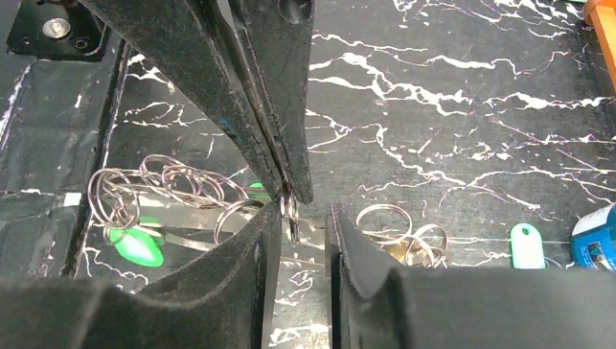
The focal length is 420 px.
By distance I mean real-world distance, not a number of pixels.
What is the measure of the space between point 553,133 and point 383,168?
0.16 metres

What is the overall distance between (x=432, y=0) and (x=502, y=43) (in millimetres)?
79

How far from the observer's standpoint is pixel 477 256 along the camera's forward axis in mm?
296

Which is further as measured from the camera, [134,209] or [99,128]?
[99,128]

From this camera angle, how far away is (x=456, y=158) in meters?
0.33

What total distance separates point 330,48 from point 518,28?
191 mm

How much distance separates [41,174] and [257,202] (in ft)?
0.49

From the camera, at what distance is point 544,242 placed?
30.5 cm

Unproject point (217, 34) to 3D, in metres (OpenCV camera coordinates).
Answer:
(-0.022, -0.033, 0.099)

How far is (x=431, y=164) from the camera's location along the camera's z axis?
32.2 centimetres

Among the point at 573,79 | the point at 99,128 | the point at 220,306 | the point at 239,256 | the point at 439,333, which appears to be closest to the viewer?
the point at 439,333

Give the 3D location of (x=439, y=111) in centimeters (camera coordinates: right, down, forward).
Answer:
(11.0, -5.3, 34.2)

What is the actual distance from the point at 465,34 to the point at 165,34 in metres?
0.35

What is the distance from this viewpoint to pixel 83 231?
28.0cm

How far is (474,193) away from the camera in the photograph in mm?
316

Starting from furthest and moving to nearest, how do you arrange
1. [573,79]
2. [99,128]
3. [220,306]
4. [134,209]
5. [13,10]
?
1. [573,79]
2. [13,10]
3. [99,128]
4. [134,209]
5. [220,306]

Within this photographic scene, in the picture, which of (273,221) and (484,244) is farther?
(484,244)

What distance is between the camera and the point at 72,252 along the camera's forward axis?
0.27m

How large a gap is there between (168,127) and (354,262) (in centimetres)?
25.8

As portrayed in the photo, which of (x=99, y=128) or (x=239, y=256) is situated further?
(x=99, y=128)

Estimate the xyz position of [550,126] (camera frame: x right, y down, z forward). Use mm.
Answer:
(209, -42, 348)

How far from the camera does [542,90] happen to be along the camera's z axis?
36.2 cm

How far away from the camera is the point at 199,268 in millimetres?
88
